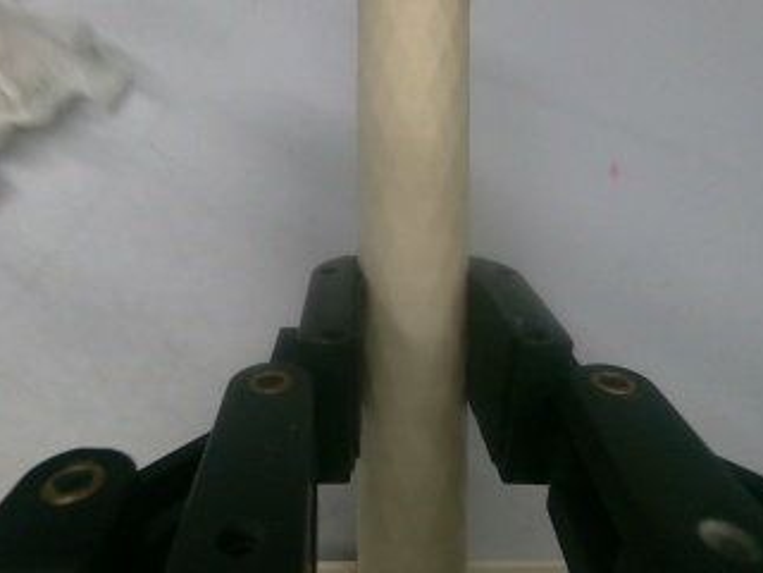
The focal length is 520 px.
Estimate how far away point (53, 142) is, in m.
0.16
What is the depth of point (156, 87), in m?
0.17
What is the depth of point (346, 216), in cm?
15.3
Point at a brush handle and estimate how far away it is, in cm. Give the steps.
Location: (413, 239)
Edge pixels: (368, 286), (463, 286)
Span in the image = 463 - 368 = 95 px
Actual span ≈ 1.7 cm
Distance from the camera = focal length * actual span / span in the image = 520 * 1.7 / 95 = 9.3 cm
